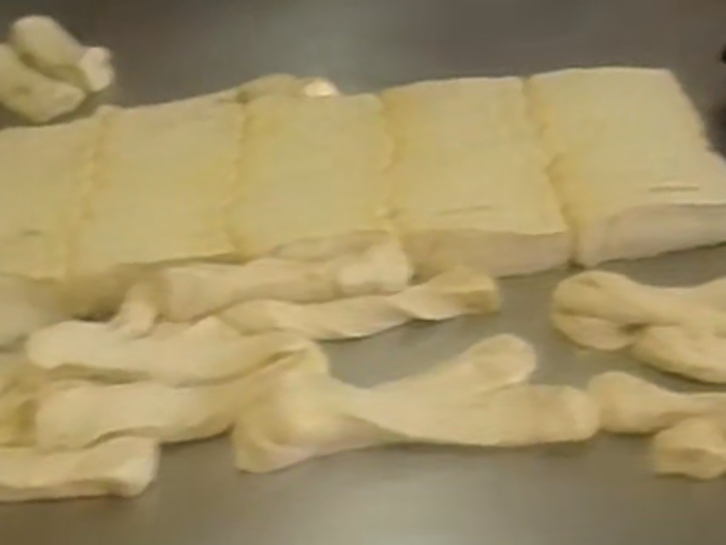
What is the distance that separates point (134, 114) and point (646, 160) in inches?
14.90

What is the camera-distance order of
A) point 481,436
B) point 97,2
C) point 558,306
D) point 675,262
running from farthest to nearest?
point 97,2 > point 675,262 > point 558,306 > point 481,436

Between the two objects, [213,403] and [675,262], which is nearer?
[213,403]

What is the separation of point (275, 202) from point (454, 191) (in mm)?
120

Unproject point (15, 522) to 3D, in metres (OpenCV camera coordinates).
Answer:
(-0.183, 0.132, 0.540)

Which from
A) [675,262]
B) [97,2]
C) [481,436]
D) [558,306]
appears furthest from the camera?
[97,2]

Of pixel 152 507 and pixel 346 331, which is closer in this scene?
pixel 152 507

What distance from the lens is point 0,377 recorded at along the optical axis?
0.579m

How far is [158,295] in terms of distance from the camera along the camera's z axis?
2.064 ft

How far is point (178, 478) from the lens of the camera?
1.854 ft

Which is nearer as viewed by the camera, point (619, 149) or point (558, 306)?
point (558, 306)

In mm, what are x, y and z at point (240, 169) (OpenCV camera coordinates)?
(-84, -71, 707)

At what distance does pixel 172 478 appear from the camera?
1.851 feet

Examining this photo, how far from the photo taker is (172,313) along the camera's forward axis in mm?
620

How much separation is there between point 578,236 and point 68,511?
0.349 meters

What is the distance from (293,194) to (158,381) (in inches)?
6.75

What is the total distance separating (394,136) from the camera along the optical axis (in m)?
0.739

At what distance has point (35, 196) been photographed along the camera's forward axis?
699mm

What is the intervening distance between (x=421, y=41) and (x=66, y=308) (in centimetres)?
103.7

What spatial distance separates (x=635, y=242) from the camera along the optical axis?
66.9cm

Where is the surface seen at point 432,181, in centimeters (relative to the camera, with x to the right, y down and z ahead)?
(4.7, -6.1, 69.9)

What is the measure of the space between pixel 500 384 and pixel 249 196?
22.1 centimetres

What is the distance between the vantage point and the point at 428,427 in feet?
1.806
